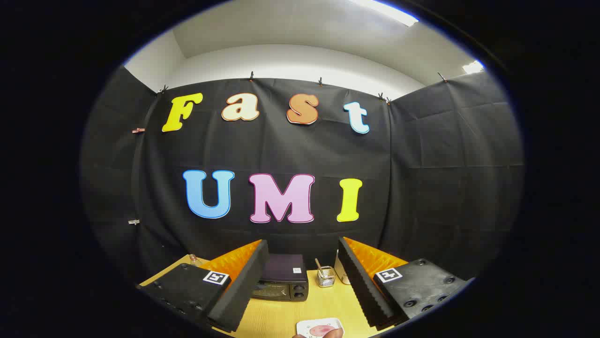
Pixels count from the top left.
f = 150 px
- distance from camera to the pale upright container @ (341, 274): 569 mm.
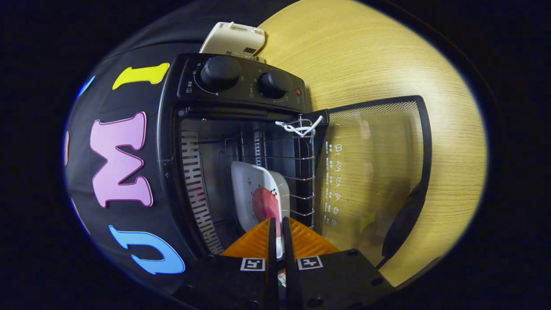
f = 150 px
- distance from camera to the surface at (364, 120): 143 mm.
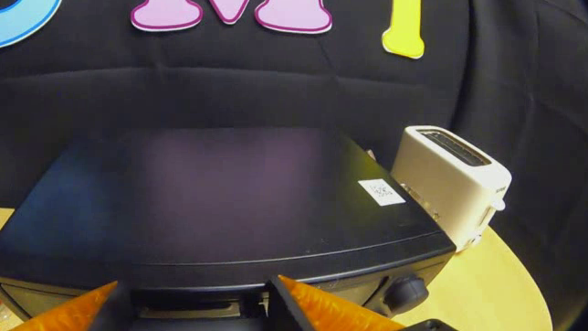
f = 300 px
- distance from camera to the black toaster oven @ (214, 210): 193 mm.
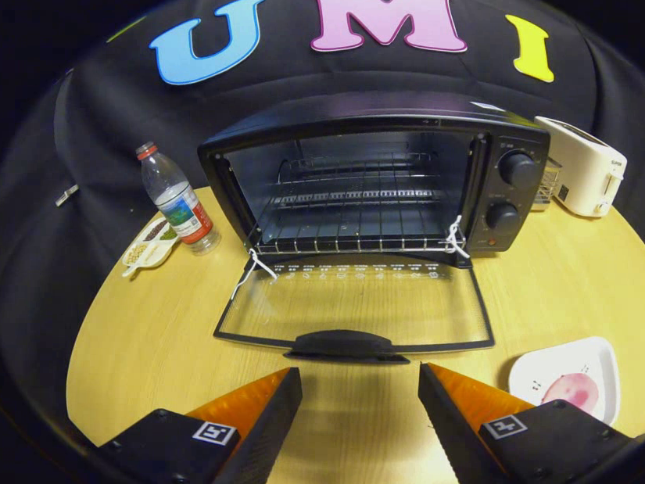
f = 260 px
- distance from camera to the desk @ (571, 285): 207 mm.
